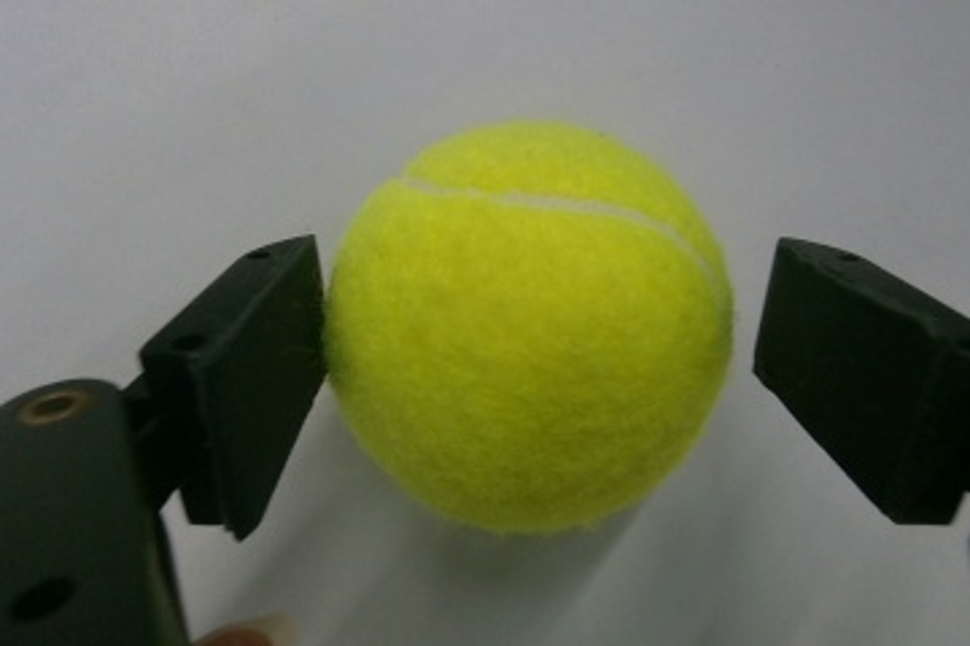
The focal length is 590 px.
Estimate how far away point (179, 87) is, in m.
0.146
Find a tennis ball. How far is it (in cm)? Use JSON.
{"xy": [529, 329], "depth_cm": 6.9}
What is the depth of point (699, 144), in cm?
16.0
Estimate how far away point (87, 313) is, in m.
0.124
